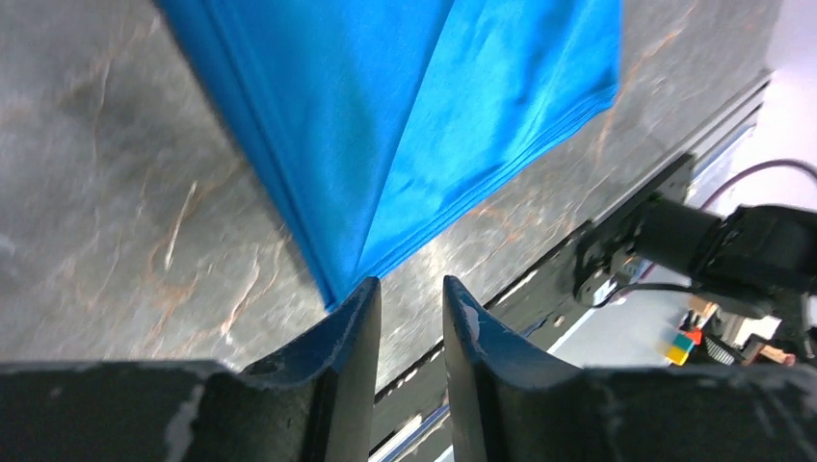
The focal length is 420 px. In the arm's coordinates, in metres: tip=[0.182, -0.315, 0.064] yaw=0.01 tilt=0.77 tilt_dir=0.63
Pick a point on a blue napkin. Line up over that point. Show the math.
Blue napkin: pixel (392, 101)
Spot straight below the gripper: (337, 233)
Error right in the picture: about 0.032 m
Error up in the picture: about 0.054 m
Picture right, in the arm's axes = (cos(yaw), sin(yaw)) = (cos(0.01), sin(0.01)) = (1.000, 0.010)
Picture up, in the arm's axes = (-sin(yaw), cos(yaw)) = (-0.010, 1.000)
Move = error right * picture right + error up * picture up = 0.032 * (1.000, 0.010) + 0.054 * (-0.010, 1.000) = (0.031, 0.054) m
New position = tip + move = (0.182, -0.315) + (0.031, 0.054) = (0.213, -0.261) m
Distance to move = sqrt(0.031^2 + 0.054^2) = 0.062 m
Lined up already (within 0.02 m)? 0.062 >= 0.02, so no
